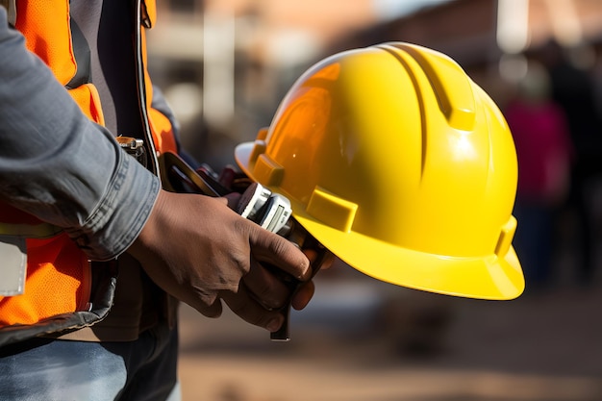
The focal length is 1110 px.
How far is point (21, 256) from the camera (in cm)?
84.5
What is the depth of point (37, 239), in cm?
86.7
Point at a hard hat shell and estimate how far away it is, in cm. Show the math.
Position in the image: (396, 169)
Opposite edges: (292, 86), (523, 279)
Size in the image = sqrt((523 - 292)^2 + (279 - 86)^2) = 301 px
True size ≈ 27.0 cm
Depth = focal length * true size / size in the image = 1110 * 27.0 / 301 = 99.6 cm
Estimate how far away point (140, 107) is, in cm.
94.8
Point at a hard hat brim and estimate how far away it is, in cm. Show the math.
Position in the image: (411, 261)
Opposite edges: (235, 157), (517, 295)
Size in the image = sqrt((517 - 235)^2 + (295 - 157)^2) = 314 px
True size ≈ 28.0 cm
Depth = focal length * true size / size in the image = 1110 * 28.0 / 314 = 99.0 cm
